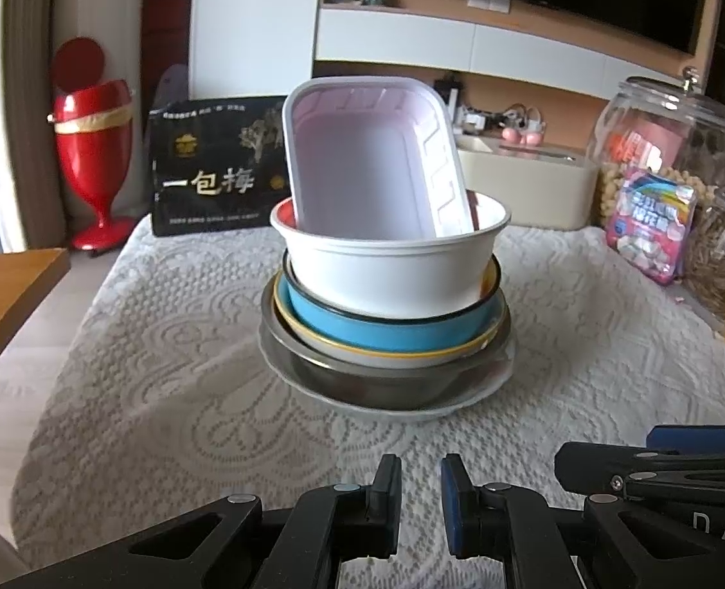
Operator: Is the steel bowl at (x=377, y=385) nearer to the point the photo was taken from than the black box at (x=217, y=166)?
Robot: yes
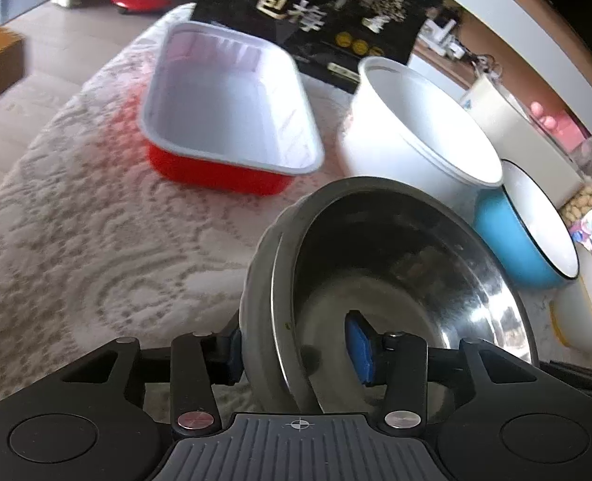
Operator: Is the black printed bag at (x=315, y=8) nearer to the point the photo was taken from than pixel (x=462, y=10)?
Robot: yes
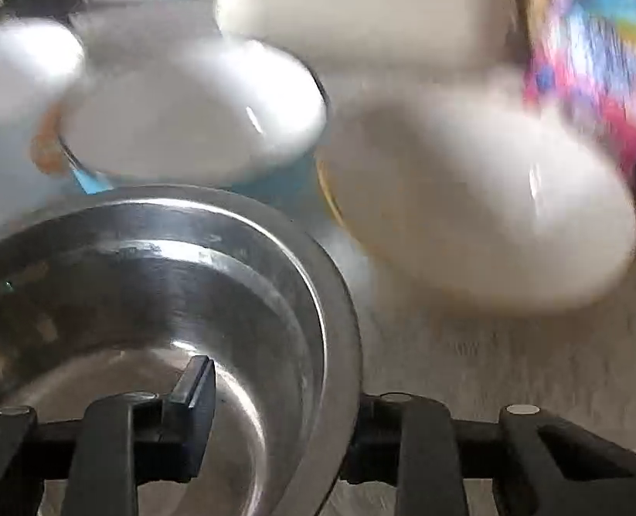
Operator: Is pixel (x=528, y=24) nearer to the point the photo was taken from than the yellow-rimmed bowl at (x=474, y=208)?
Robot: no
